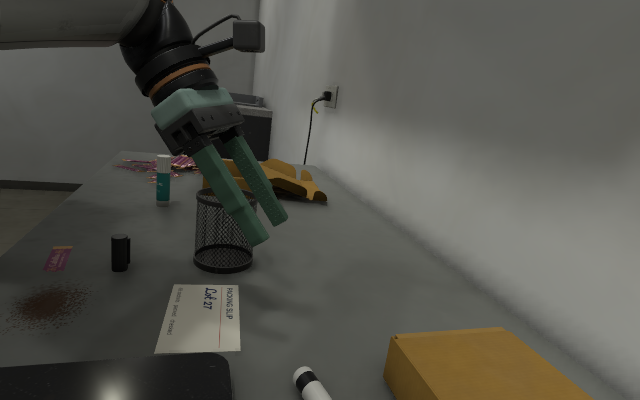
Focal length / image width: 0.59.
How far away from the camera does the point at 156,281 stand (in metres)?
0.465

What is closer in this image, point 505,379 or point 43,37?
point 43,37

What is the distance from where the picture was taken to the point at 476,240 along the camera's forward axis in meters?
0.596

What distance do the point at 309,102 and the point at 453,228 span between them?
1.034 m

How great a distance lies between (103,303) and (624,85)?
593 millimetres

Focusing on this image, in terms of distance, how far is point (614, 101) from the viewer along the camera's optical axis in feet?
1.336

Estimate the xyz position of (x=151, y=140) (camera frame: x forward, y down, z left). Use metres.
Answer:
(3.142, -0.488, 1.382)

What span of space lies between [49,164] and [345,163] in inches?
112.69

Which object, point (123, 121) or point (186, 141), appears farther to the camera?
point (123, 121)

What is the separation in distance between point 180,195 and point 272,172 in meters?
0.264

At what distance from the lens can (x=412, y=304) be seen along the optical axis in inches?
19.40

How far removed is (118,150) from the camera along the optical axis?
309.4cm

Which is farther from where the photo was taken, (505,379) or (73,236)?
(73,236)

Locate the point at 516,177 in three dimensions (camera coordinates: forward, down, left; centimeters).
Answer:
(52.8, -3.1, -27.1)

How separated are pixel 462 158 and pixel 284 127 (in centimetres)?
143.7

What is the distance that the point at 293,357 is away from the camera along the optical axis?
0.364m

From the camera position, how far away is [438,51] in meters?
0.716

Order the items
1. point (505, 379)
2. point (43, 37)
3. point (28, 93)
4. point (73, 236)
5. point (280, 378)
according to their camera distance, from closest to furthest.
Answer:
point (43, 37), point (505, 379), point (280, 378), point (73, 236), point (28, 93)

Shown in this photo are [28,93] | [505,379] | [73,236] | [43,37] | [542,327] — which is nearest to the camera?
[43,37]

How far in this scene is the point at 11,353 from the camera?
32.2cm

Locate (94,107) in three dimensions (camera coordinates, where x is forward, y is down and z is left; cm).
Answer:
(296.0, -71.5, 174.2)

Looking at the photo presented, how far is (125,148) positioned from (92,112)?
348mm

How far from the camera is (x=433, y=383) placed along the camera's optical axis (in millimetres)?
285
